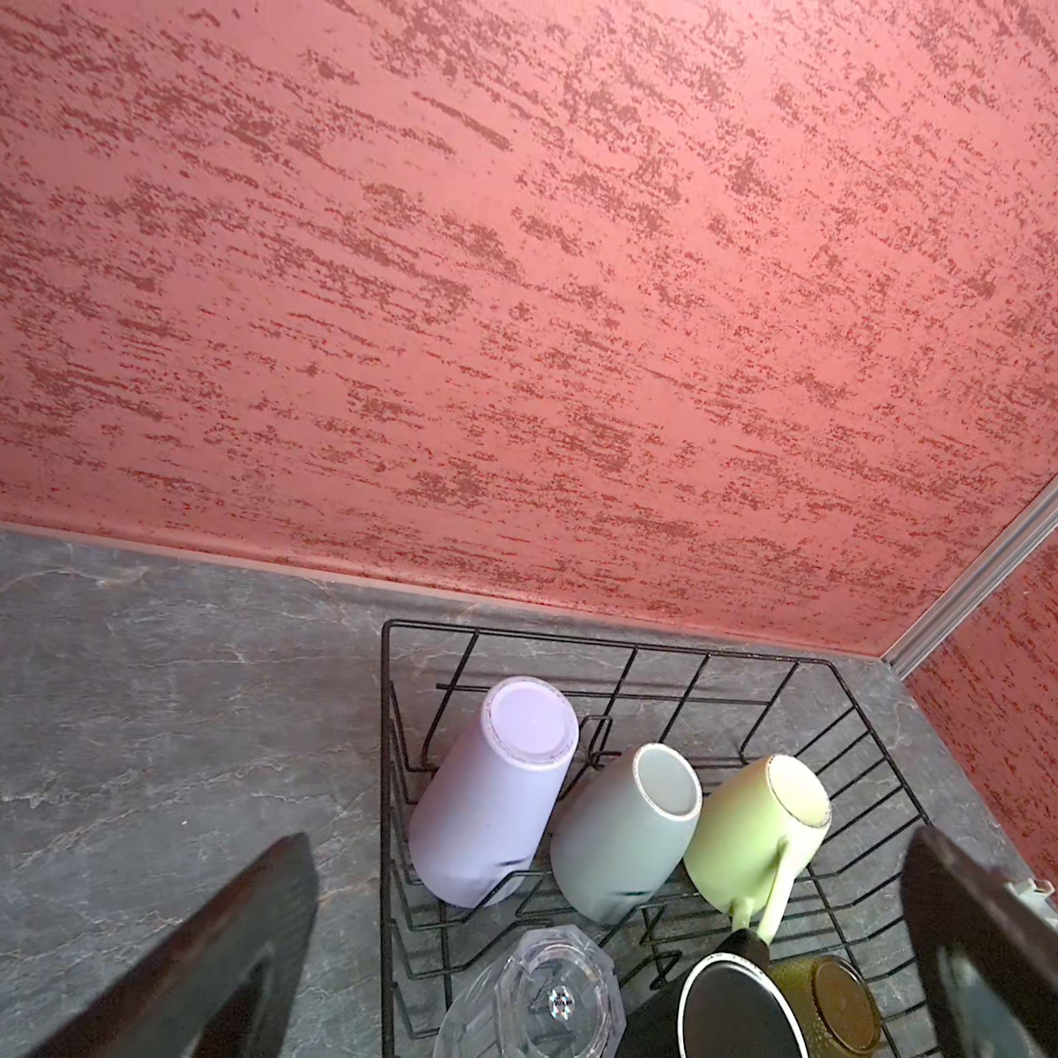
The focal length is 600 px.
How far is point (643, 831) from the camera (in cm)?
37.1
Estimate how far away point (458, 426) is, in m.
0.52
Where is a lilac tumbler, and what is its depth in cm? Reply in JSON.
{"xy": [487, 802], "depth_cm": 33.4}
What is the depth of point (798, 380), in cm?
57.9
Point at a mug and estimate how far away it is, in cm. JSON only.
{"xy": [763, 824], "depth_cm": 42.5}
